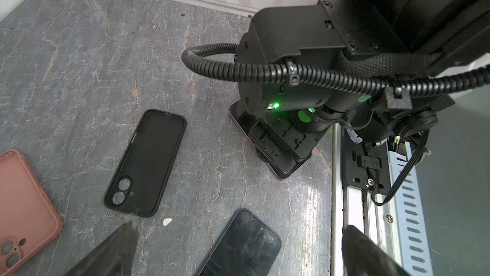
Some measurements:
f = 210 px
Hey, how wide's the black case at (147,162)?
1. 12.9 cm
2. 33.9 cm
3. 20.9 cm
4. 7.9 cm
4.
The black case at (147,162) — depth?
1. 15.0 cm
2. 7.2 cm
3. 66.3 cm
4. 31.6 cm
4.
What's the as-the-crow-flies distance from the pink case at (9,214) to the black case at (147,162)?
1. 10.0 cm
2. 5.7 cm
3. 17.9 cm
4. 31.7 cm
3.
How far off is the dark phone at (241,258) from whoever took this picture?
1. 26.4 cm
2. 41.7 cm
1.
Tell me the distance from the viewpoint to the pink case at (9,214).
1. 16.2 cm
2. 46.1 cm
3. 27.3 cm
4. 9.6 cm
3.
